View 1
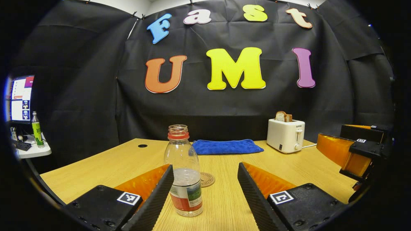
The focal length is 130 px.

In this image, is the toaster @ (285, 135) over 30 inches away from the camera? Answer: Nope.
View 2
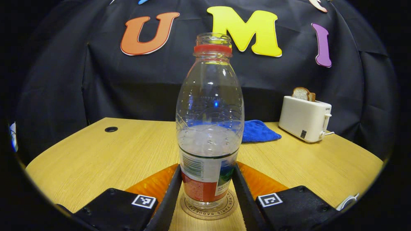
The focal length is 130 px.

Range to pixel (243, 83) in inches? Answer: Maybe 18.6 inches.
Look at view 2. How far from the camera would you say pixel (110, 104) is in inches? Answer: The depth is 20.9 inches.
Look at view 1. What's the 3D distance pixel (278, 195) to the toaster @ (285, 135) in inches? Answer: Approximately 19.4 inches.
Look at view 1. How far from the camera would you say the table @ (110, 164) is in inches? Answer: Roughly 14.5 inches.
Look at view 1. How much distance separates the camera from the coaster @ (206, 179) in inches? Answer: Close to 13.4 inches.
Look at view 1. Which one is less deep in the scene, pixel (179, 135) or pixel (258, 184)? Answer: Pixel (258, 184) is nearer.
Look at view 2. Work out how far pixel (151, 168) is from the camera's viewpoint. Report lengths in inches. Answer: 9.4 inches, roughly.
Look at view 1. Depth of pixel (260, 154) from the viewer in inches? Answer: Estimated at 19.8 inches.
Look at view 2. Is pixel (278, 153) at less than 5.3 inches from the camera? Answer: Nope.
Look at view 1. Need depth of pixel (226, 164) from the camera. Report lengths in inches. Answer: I'd estimate 17.8 inches.
